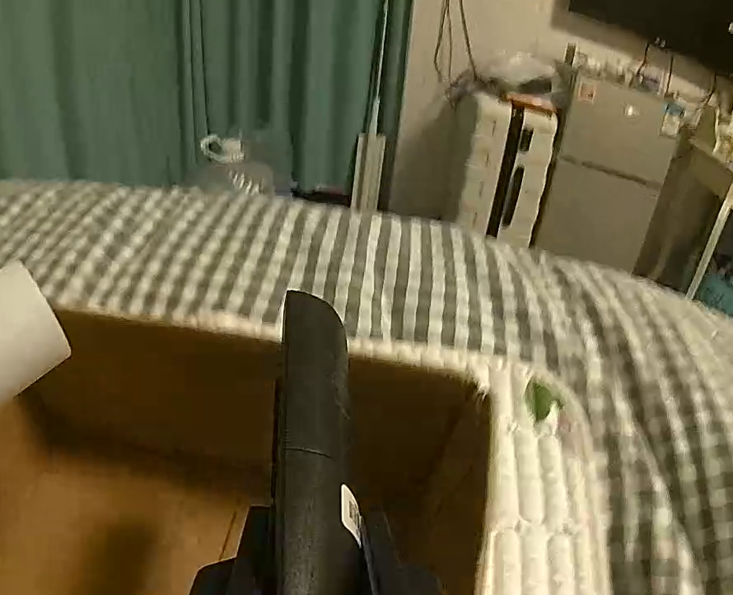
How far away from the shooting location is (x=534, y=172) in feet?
5.108

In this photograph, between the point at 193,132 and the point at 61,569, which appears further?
the point at 193,132

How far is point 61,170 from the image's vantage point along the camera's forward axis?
1.293m

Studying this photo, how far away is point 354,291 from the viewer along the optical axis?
1.219ft

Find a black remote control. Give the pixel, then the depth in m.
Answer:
[313, 466], 0.102 m

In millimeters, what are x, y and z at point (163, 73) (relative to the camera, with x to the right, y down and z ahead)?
(-779, -943, 1806)

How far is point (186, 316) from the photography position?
0.337m

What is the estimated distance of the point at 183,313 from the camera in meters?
0.340

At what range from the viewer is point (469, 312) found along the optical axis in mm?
368

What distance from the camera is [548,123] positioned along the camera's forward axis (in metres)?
1.460

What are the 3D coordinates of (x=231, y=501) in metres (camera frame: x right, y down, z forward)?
(-0.068, 0.103, 0.236)

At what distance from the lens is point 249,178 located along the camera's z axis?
4.902 feet

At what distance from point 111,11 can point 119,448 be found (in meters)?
1.684

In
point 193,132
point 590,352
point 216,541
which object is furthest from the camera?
point 193,132

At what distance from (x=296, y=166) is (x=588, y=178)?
1180 mm

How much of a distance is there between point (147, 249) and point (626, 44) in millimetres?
1937

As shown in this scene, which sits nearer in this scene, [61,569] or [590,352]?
[61,569]

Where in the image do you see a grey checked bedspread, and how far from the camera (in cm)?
(688, 416), 27.6 cm

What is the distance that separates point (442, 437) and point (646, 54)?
203.6cm
